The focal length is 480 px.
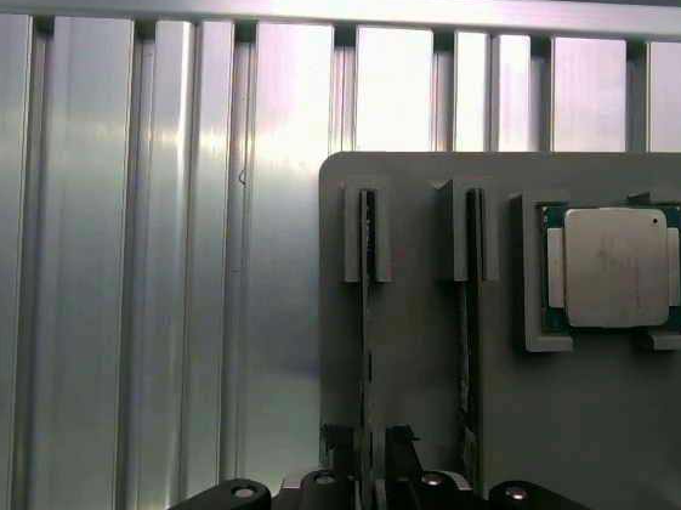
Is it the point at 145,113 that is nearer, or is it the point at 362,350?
the point at 362,350

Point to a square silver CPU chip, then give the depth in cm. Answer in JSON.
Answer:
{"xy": [614, 268], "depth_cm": 16.8}

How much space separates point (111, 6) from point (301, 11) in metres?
0.075

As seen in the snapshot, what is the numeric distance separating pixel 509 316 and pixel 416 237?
4.6 centimetres

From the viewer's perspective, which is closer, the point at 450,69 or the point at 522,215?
the point at 522,215

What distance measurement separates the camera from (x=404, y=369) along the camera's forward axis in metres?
0.178

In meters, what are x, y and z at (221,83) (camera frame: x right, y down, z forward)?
(-0.047, -0.068, 0.191)

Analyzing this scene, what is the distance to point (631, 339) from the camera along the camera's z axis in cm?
18.0

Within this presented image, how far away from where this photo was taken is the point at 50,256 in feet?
0.609

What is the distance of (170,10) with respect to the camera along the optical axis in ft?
0.627

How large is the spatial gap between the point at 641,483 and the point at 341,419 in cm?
11.8

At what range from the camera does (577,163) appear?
0.185m

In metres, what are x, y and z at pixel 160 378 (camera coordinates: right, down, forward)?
(-0.070, 0.048, 0.184)

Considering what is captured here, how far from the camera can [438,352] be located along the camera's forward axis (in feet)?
0.584

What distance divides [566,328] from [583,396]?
3.1cm

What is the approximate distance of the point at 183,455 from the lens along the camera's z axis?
7.20 inches

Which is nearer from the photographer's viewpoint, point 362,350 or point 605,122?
point 362,350

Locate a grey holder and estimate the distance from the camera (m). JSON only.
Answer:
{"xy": [426, 355], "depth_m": 0.178}

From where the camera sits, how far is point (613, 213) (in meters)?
0.169
